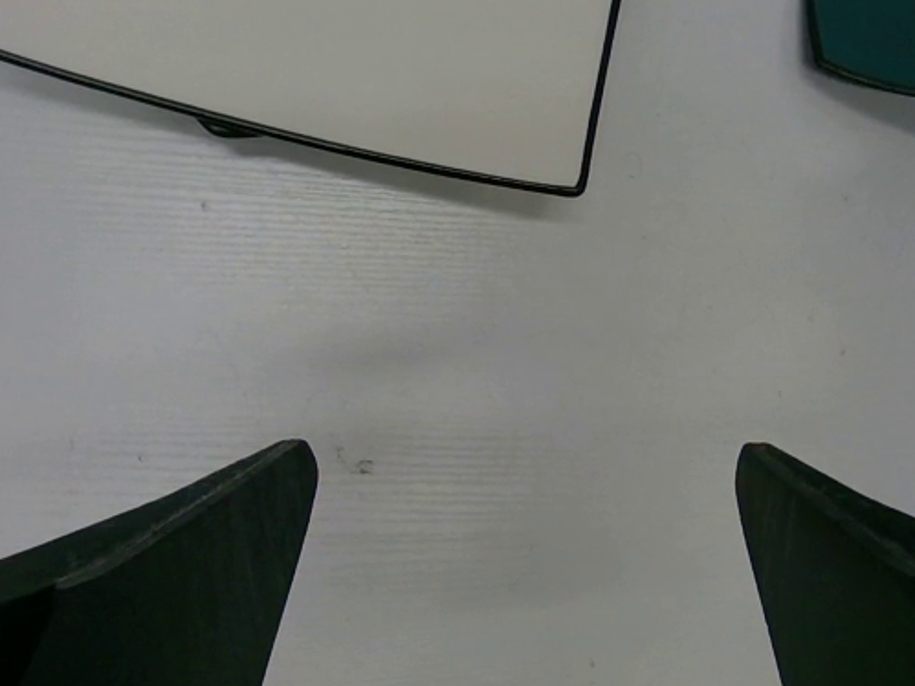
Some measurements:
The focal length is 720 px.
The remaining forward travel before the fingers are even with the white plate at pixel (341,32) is 16 centimeters.
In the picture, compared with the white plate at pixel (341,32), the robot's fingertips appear lower.
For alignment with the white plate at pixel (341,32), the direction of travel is left.
